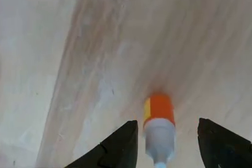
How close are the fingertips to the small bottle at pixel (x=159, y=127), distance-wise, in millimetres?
5 mm
